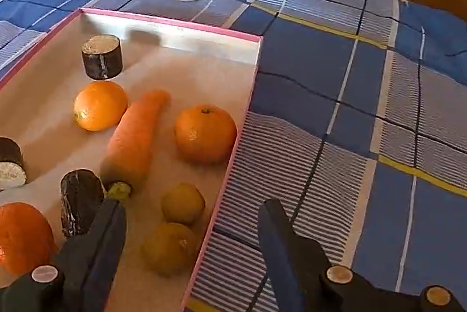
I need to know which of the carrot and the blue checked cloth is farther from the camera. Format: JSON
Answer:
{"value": "blue checked cloth"}
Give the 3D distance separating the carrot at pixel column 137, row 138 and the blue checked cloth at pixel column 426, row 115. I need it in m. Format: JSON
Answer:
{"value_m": 0.256}
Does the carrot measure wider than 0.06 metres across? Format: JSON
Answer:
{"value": false}
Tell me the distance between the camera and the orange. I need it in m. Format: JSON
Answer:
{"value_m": 0.156}
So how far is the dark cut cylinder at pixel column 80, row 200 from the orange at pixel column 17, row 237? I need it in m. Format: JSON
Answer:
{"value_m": 0.040}
